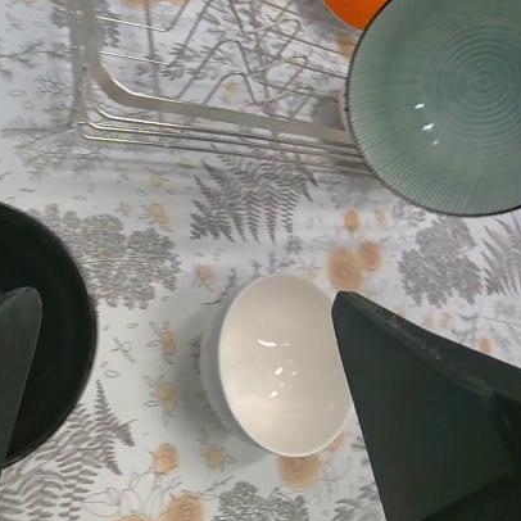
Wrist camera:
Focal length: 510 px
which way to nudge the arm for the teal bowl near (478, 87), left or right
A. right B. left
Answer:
A
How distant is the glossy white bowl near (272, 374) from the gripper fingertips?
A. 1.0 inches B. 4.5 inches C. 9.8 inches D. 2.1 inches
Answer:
C
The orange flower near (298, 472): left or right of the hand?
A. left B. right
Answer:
B
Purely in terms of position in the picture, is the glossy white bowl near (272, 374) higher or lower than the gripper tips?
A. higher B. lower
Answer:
B
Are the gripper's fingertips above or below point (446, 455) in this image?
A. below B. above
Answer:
B
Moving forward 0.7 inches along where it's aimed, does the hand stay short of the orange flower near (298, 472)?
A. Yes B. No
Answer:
A
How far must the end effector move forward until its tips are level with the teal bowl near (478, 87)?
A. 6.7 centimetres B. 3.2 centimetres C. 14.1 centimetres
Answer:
C
